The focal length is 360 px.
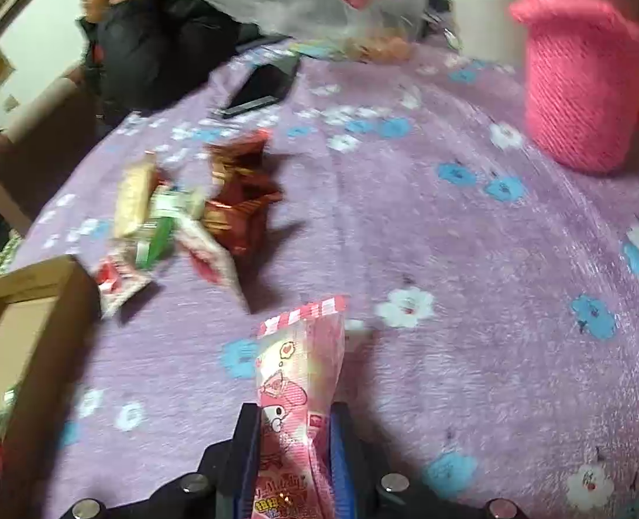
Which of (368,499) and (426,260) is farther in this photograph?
(426,260)

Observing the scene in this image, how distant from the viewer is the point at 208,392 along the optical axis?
0.507 ft

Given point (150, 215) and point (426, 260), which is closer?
point (426, 260)

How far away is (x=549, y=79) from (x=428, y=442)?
0.200 m

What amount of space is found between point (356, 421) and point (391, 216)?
11.2cm

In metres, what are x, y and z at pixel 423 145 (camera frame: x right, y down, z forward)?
(0.070, -0.079, 0.229)

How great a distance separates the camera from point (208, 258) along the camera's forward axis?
0.183 metres

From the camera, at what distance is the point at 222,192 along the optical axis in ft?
0.729

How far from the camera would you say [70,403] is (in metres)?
0.174

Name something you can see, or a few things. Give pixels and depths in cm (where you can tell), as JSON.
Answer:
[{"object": "black phone", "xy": [264, 85], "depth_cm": 39.2}, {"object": "purple floral tablecloth", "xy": [503, 280], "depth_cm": 15.0}, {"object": "pink cartoon snack packet", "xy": [298, 422], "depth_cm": 10.2}, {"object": "pink knitted cup", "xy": [585, 65]}, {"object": "white cup", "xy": [485, 11]}]

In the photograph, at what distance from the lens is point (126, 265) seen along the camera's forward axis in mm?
218

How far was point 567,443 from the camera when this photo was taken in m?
0.097

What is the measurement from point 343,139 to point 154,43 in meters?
0.411

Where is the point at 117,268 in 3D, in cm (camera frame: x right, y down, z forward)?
(-13.7, 0.2, 21.8)

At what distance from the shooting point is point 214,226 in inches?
7.62

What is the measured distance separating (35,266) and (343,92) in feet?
1.025

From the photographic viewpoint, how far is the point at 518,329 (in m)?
0.133
